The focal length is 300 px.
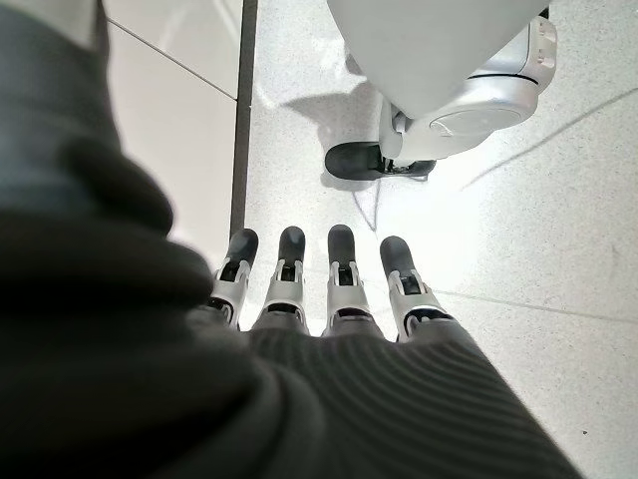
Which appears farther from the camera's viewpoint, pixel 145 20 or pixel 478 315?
pixel 478 315

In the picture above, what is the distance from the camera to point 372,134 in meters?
0.494

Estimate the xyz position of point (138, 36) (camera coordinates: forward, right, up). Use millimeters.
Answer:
(298, -158, 209)

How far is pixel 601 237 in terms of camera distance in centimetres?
41.3

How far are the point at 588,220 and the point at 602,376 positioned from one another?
232 millimetres

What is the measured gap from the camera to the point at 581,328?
1.396 feet

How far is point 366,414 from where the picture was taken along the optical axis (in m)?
0.053

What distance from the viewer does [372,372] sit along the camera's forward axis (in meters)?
0.062

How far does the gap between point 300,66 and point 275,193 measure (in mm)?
224

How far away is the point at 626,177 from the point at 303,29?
0.538 meters

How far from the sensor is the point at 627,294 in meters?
0.408

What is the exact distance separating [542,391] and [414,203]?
345 mm

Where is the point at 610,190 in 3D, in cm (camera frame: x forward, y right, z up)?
(40.6, 44.5, 7.3)

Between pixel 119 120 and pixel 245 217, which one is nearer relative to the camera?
pixel 119 120

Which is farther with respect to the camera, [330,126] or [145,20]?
[330,126]

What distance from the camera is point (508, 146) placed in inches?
17.10

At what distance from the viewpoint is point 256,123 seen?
0.546 meters

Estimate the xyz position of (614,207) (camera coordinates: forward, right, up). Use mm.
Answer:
(406, 451, 49)

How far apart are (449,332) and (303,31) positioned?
0.582 metres

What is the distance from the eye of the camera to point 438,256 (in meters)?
0.474

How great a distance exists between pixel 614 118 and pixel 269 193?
519 millimetres
